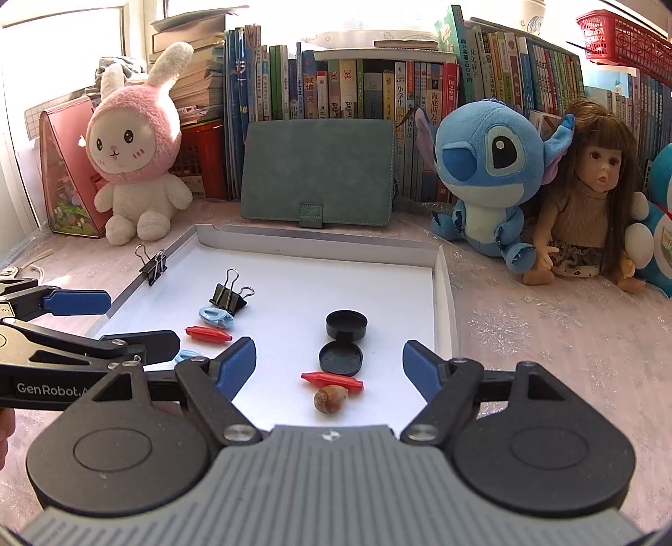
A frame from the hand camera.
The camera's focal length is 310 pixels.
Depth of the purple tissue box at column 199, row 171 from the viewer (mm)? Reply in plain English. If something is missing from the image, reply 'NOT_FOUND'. NOT_FOUND
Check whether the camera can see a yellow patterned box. Nope.
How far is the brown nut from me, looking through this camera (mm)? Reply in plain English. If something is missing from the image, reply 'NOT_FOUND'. The brown nut sits about 197 mm away.
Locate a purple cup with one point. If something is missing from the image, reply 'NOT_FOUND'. NOT_FOUND
